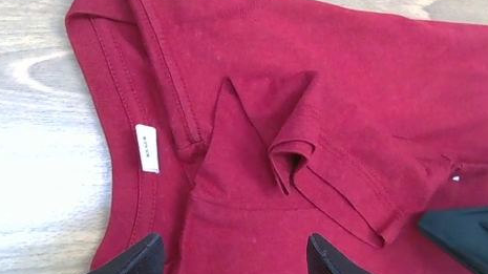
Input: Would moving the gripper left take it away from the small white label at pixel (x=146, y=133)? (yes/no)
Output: No.
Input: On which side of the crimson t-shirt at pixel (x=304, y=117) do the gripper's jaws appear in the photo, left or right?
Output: left
